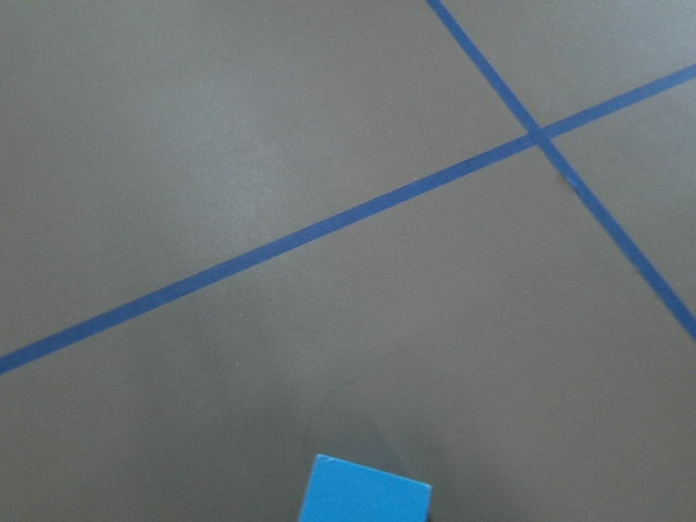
Prompt: the depth at point x=648, y=154? Use cm. Use a full sentence.
Response: Measured from the camera, point x=648, y=154 is 34.1 cm away.

Prompt: Please compute the straight-line distance between point x=611, y=206 and point x=147, y=119. Use cm. Use a full sentence.
Response: As the crow flies, point x=611, y=206 to point x=147, y=119 is 31.9 cm.

Prompt: Pick the nearer of point x=551, y=171 and point x=79, y=432. Use a full sentence.
Response: Between point x=79, y=432 and point x=551, y=171, the nearer to the camera turns out to be point x=79, y=432.

